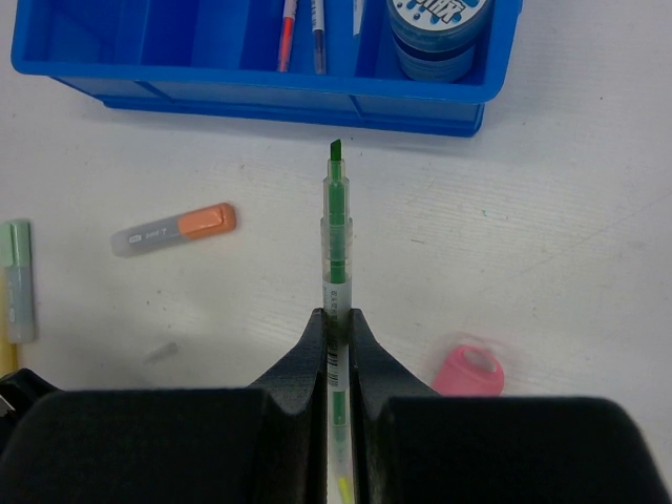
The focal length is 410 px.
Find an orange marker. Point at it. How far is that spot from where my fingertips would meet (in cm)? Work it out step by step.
Where the fingertips would meet: at (340, 308), depth ~ 14.9 cm
Orange marker: at (204, 223), depth ~ 33.8 cm
Forward = object depth - fingertip depth = 33.8 - 14.9 = 18.9 cm
Right of the fingertips ~ -11.3 cm
Down from the fingertips ~ -4.7 cm
Straight-line distance = sqrt(forward**2 + right**2 + down**2) = sqrt(18.9**2 + (-11.3)**2 + (-4.7)**2) = 22.5 cm
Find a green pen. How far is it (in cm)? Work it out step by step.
Pixel: (15, 231)
Edge pixels: (13, 221), (20, 343)
Size in pixels = sqrt((20 - 13)**2 + (343 - 221)**2) = 122 px
Actual size ~ 11.6 cm
Depth = focal length * actual size / size in pixels = 410 * 11.6 / 122 = 39.0 cm
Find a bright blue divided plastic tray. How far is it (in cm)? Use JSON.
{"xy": [194, 57], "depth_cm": 35.5}
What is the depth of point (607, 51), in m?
0.288
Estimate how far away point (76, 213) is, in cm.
38.8
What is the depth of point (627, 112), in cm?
28.4
